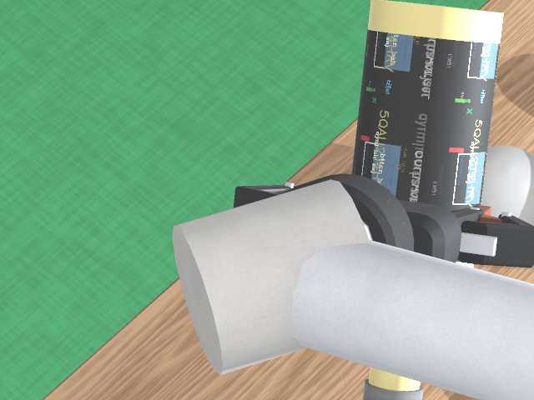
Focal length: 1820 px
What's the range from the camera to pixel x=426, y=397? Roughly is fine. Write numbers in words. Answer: one hundred fourteen centimetres
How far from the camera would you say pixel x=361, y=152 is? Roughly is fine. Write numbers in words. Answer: ninety centimetres
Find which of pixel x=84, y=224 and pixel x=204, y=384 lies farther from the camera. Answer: pixel x=84, y=224
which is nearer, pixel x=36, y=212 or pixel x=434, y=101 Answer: pixel x=434, y=101
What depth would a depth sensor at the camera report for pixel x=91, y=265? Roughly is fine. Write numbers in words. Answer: two hundred twelve centimetres
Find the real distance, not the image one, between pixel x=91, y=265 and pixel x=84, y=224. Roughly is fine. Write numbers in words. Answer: six centimetres
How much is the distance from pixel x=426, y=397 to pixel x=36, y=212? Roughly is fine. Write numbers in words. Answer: one hundred nine centimetres
